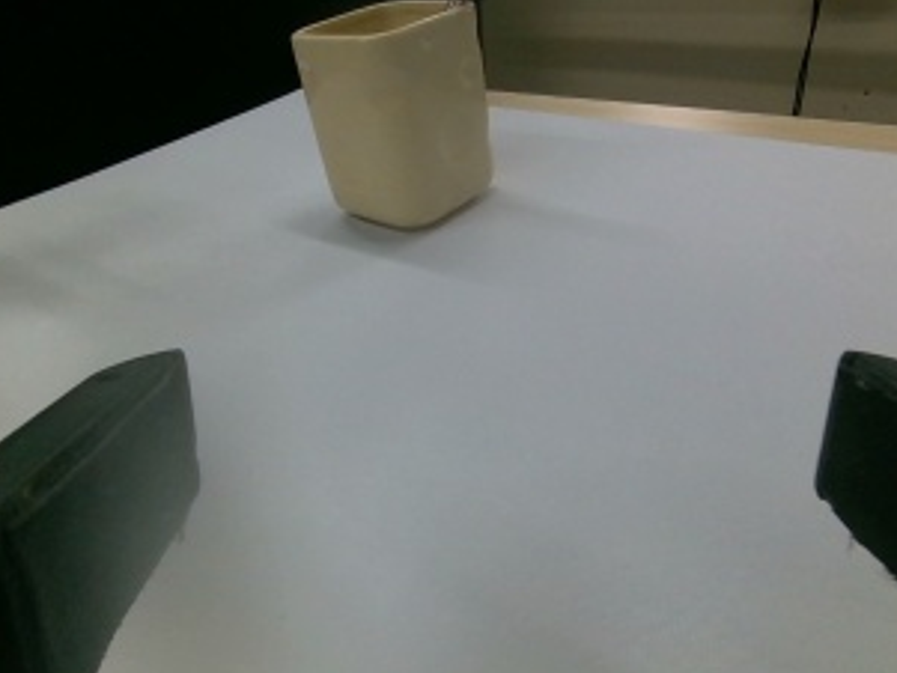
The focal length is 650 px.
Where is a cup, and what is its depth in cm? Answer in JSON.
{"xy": [400, 111], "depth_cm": 33.1}
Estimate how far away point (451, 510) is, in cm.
20.9
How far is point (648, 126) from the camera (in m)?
0.45
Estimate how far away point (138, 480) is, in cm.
7.7
